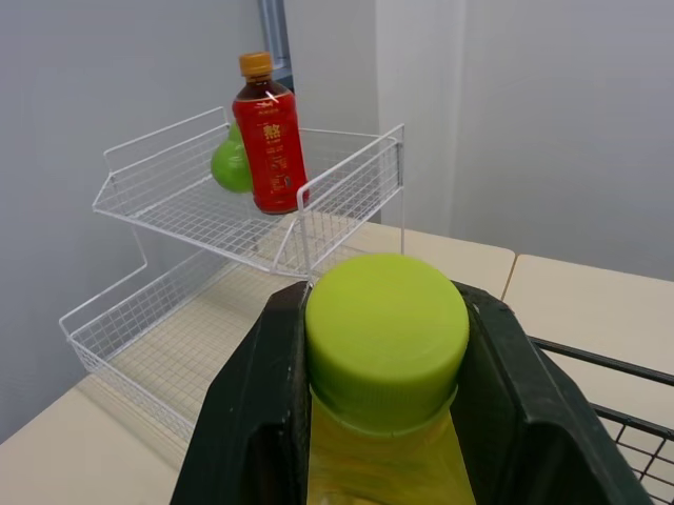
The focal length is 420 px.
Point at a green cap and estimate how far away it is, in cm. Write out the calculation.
Location: (387, 318)
Opposite edges: (387, 254), (387, 435)
Span in pixels = 435 - 254 = 181 px
Real span ≈ 3.5 cm
Depth = focal length · real span / span in pixels = 420 · 3.5 / 181 = 8.1 cm
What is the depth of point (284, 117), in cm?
38.3
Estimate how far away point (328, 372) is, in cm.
7.4
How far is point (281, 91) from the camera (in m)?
0.384
